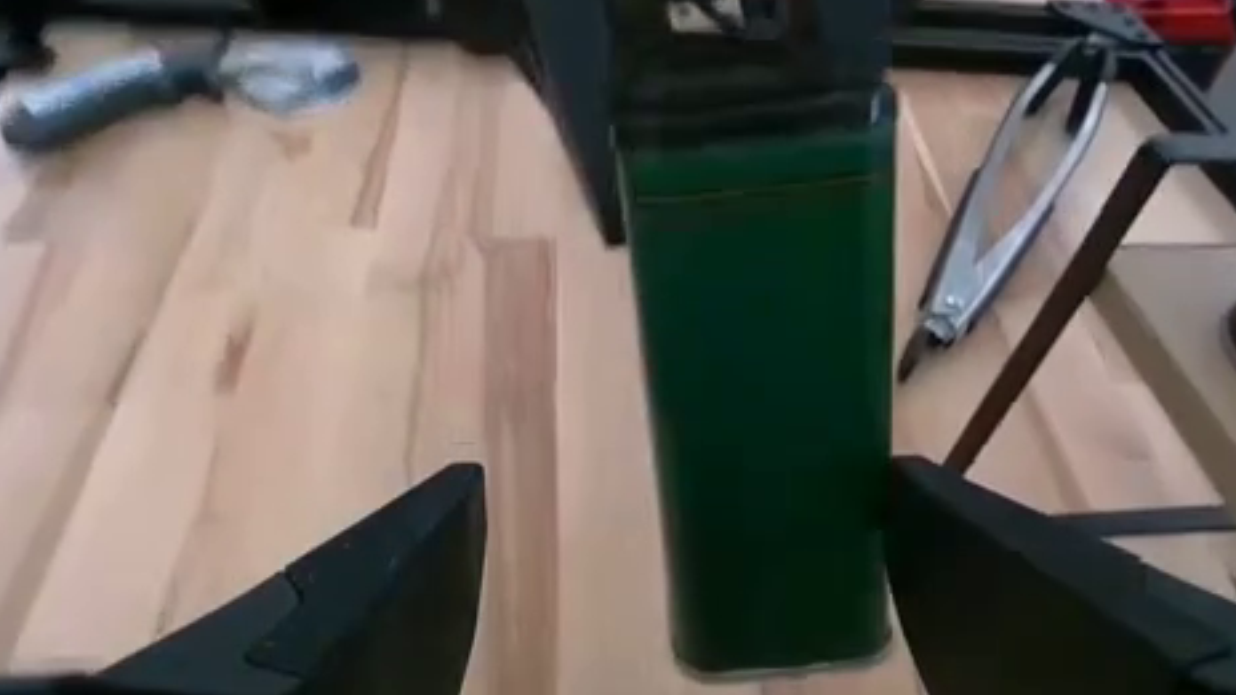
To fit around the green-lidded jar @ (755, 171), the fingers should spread 29mm.
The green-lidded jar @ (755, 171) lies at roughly 93mm from the camera.
